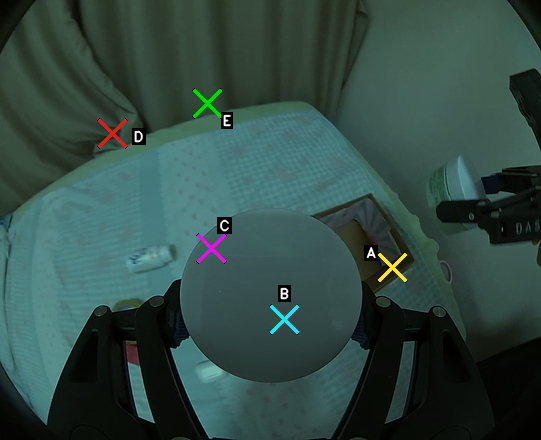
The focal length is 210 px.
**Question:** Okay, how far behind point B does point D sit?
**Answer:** About 47.5 cm.

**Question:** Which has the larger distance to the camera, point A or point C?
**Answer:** Point A.

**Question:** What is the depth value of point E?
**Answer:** About 64.9 cm.

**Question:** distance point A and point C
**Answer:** About 39.6 cm.

